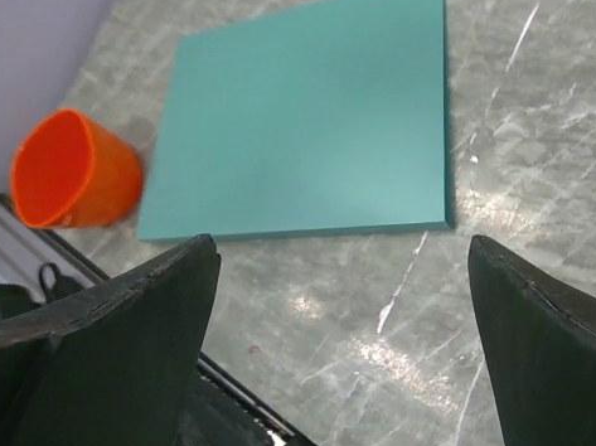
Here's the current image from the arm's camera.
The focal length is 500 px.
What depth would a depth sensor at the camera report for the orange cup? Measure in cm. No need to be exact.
I'd say 54 cm.
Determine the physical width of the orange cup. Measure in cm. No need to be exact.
Something like 13 cm.
